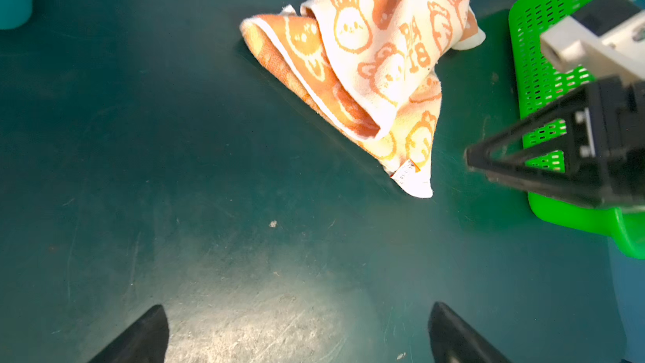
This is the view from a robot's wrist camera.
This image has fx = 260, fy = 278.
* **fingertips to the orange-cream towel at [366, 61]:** 21cm.
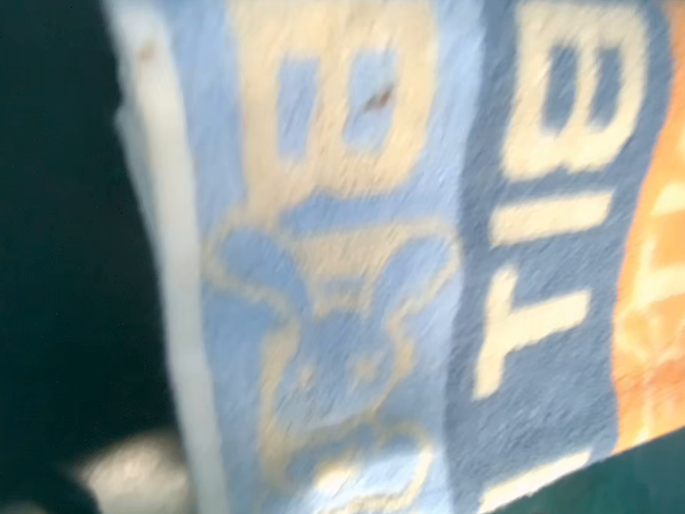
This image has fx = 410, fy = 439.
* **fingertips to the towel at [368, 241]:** 6cm.
